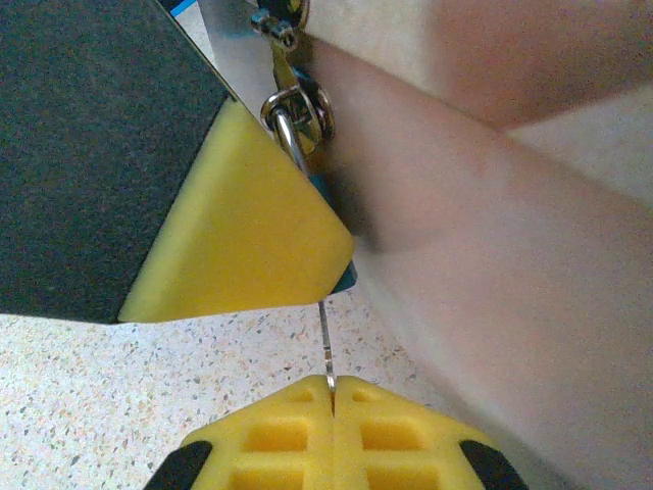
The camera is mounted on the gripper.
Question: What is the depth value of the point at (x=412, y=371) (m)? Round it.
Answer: 0.15 m

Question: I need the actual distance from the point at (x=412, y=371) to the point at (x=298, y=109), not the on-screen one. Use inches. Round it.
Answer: 4 in

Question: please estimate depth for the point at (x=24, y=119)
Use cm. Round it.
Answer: 5 cm

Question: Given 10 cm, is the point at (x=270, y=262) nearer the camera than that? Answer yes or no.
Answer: Yes

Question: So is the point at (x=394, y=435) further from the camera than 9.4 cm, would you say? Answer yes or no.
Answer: No

